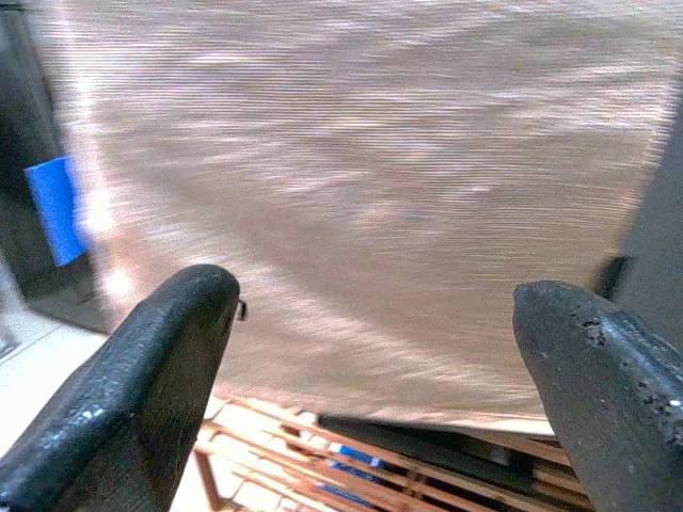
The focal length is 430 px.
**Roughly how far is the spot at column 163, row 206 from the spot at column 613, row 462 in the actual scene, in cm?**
26.2

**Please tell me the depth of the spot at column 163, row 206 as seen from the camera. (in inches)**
10.6

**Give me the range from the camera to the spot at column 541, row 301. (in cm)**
8.8

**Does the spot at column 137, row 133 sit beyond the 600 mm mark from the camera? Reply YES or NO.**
NO

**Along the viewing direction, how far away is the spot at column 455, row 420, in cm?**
29.6

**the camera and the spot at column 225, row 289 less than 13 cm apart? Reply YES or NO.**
YES

